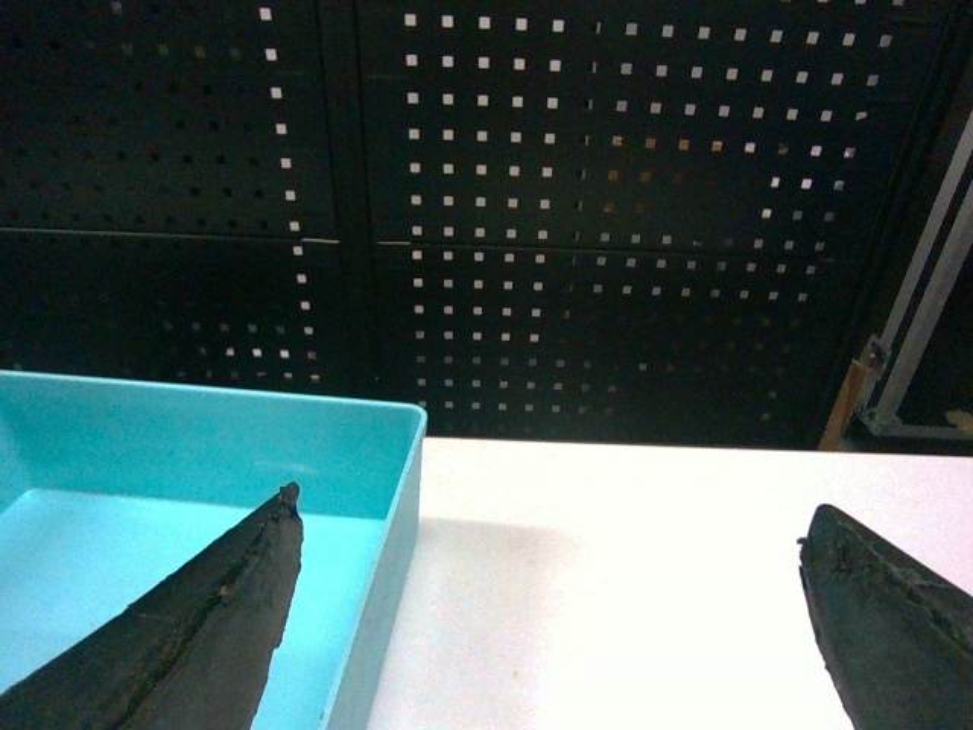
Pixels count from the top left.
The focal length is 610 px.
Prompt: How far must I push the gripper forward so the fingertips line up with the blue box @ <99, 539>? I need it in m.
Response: 0.228 metres

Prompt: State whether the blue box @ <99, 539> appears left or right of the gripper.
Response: left

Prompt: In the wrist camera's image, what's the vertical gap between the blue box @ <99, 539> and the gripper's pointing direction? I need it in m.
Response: 0.240 metres down

